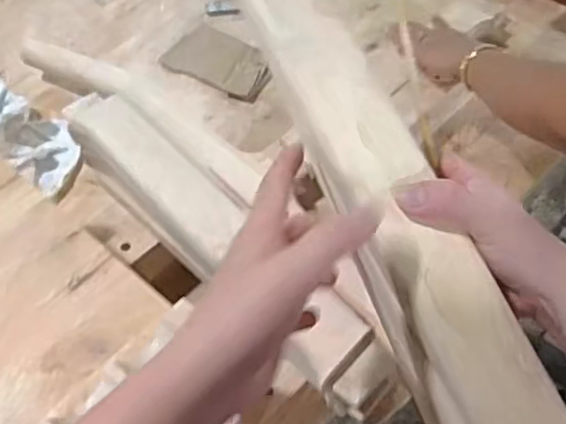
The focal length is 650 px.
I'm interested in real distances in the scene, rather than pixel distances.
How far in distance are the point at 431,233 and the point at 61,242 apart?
0.35 meters

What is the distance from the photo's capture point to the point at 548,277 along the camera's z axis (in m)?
0.34

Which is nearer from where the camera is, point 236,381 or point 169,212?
point 236,381

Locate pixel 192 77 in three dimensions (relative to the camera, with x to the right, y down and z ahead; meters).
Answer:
(-0.117, -0.182, 0.924)

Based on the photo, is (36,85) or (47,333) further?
(36,85)

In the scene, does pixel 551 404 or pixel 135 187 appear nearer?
pixel 551 404

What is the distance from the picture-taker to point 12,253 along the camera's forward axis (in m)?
0.57

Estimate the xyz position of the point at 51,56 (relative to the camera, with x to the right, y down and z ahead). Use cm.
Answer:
(-28.4, -19.6, 89.2)

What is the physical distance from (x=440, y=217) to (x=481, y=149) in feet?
1.57

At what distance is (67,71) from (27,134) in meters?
0.09

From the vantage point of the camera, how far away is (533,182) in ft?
2.49

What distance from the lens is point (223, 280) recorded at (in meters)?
0.32

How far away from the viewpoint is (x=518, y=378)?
1.085 feet

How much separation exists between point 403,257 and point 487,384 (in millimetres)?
81

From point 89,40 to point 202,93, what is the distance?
0.655ft

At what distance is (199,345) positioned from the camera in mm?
302

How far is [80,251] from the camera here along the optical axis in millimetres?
569

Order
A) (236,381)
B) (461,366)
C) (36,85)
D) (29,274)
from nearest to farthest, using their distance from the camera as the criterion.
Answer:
(236,381) < (461,366) < (29,274) < (36,85)

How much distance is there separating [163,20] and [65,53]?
173 millimetres

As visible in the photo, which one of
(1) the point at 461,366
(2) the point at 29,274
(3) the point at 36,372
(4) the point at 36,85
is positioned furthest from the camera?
(4) the point at 36,85

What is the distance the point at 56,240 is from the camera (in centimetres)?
58.0

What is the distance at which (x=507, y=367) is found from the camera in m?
0.33

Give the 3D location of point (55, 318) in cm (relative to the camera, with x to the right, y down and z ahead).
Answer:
(-16.8, 8.1, 53.4)
